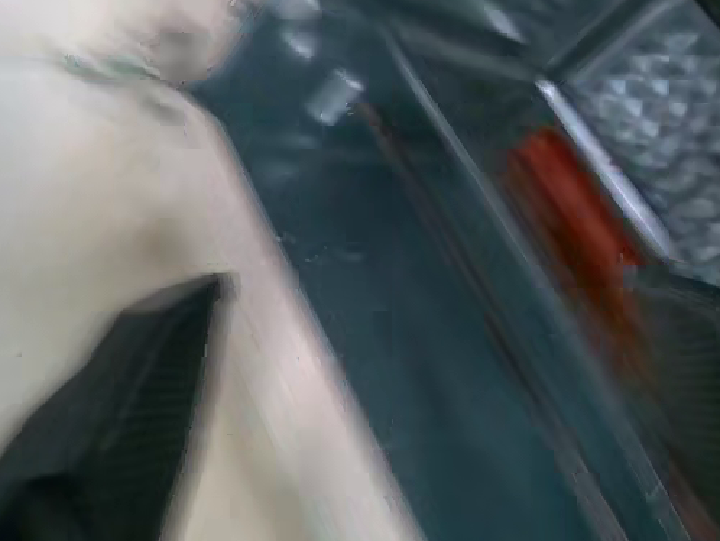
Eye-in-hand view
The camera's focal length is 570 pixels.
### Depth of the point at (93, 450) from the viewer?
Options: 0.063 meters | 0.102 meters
0.063 meters

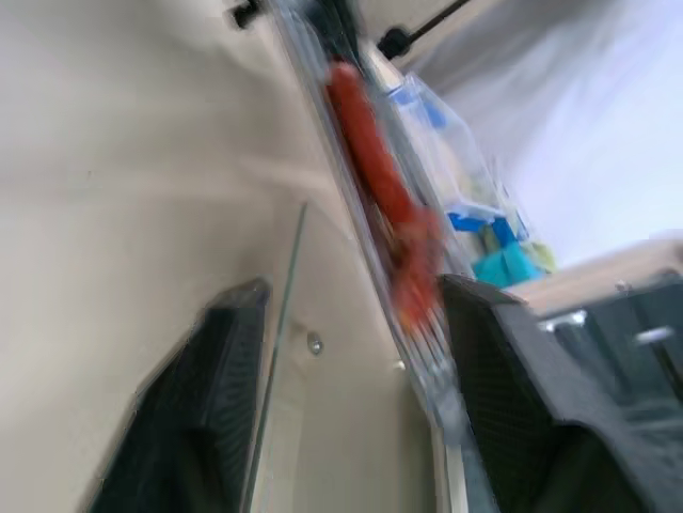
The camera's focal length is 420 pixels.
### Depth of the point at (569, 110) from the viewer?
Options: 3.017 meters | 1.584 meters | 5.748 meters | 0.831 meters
0.831 meters

